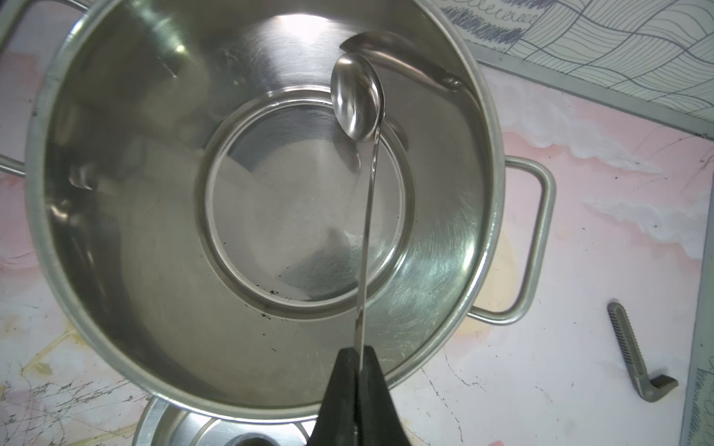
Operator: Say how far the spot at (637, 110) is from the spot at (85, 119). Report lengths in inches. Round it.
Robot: My estimate is 25 inches.
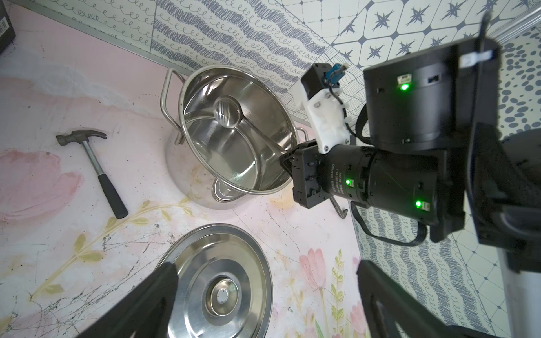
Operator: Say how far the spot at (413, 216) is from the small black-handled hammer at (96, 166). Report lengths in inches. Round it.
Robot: My estimate is 18 inches.
